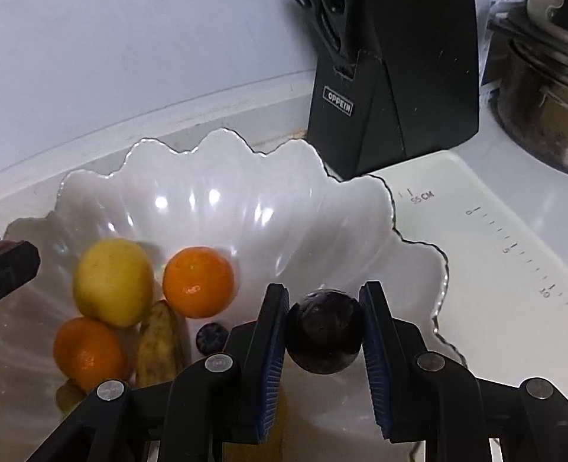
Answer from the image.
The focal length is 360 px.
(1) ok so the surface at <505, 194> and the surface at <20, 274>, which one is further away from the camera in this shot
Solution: surface at <505, 194>
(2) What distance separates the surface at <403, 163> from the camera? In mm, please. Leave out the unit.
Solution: 317
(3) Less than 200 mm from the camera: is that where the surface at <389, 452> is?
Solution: Yes.
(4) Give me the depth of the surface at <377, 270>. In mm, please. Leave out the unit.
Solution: 206
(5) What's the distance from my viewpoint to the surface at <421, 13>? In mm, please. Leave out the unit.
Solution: 212
